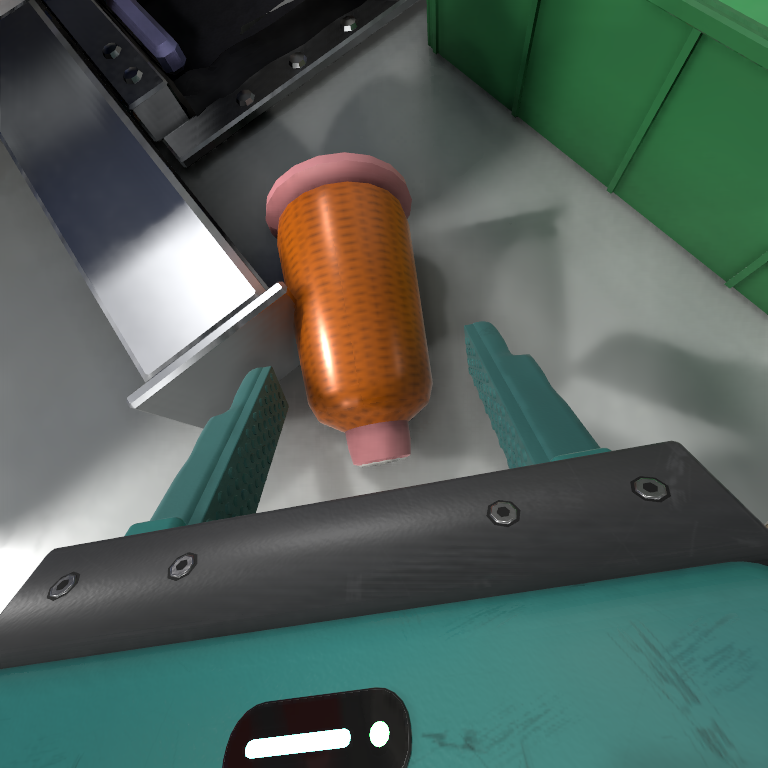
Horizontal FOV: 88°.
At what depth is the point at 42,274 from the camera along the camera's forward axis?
0.777ft

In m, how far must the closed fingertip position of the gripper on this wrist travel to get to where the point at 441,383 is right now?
0.045

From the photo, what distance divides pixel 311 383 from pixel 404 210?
91 millimetres

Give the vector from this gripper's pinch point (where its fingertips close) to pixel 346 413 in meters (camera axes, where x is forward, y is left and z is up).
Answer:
(-0.011, 0.009, -0.017)

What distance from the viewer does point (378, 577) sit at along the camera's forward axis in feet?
0.176

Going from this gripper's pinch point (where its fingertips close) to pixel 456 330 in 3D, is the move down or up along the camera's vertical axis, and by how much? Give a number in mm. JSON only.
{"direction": "up", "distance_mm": 20}

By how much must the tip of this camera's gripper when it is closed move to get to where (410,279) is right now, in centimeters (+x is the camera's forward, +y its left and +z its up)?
(0.4, -1.5, 3.5)

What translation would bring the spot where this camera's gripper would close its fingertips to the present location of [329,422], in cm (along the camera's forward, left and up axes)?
(-0.2, 1.6, -2.1)

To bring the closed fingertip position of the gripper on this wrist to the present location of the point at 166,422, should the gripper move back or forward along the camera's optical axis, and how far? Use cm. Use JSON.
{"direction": "forward", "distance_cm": 4.6}

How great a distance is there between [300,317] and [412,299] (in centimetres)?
4.4

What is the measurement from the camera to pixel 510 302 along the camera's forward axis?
0.627 ft

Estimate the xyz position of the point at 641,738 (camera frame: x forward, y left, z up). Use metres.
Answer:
(0.035, -0.023, -0.031)

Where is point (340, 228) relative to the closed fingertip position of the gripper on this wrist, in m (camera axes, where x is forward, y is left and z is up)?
(-0.006, 0.011, 0.051)

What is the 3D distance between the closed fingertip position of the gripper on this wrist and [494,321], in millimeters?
73

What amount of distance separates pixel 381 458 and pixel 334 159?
11.3 centimetres

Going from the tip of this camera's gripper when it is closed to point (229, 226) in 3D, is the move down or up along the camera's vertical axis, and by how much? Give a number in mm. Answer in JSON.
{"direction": "up", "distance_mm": 85}

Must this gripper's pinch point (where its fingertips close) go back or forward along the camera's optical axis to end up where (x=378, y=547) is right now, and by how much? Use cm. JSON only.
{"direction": "back", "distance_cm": 9.5}

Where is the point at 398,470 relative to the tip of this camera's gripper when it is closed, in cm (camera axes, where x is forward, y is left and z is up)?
(2.4, -1.1, -4.5)

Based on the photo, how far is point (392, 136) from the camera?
229 mm

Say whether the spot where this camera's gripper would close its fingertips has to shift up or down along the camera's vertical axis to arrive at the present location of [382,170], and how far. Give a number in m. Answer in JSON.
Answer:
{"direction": "up", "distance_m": 0.078}
